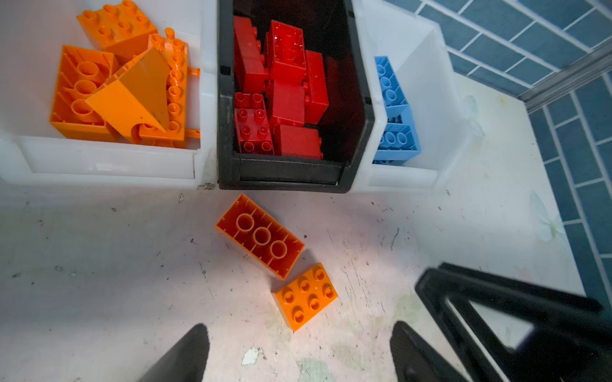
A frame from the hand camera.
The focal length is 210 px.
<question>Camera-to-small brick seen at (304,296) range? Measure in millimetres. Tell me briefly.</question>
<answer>Somewhere near 179 millimeters.</answer>
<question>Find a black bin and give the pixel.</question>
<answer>(288,172)</answer>
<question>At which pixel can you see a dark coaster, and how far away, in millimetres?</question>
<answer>I can't spot any dark coaster.</answer>
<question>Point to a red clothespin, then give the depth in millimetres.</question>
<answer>I don't see any red clothespin in this image.</answer>
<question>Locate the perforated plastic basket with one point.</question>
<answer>There isn't a perforated plastic basket in this view.</answer>
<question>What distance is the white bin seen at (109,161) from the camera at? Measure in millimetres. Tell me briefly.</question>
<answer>About 140 millimeters from the camera.</answer>
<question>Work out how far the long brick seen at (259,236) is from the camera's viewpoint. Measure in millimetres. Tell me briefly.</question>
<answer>Roughly 170 millimeters.</answer>
